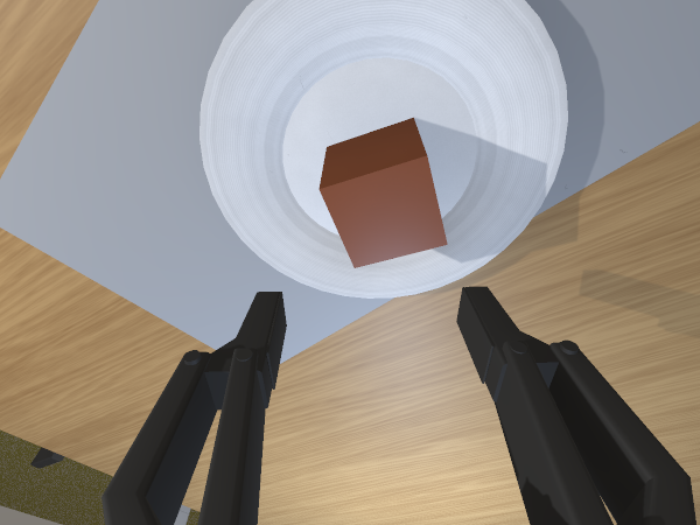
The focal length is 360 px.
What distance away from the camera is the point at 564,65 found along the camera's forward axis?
0.178 m

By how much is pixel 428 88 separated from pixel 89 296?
0.292m

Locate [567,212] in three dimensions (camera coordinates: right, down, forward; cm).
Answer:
(13.8, -3.2, 23.1)

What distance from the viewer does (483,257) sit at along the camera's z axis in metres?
0.236

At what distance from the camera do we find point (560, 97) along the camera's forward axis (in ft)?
0.567

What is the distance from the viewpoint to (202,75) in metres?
0.184

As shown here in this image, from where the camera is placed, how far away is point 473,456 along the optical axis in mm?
457

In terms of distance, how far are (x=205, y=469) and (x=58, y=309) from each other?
0.318m

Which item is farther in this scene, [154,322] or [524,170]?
[154,322]

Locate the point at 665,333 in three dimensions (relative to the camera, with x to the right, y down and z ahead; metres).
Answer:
(0.261, 0.058, 0.302)

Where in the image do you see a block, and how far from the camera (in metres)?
[383,195], 0.165 metres

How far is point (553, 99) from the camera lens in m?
0.174

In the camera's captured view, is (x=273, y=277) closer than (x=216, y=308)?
Yes

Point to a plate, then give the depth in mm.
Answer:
(365,81), 180 mm

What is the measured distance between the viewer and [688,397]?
362 mm

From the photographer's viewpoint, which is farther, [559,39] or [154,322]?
[154,322]

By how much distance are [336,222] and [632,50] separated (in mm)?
164

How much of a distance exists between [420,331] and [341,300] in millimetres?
76

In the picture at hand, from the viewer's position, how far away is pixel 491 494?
534mm
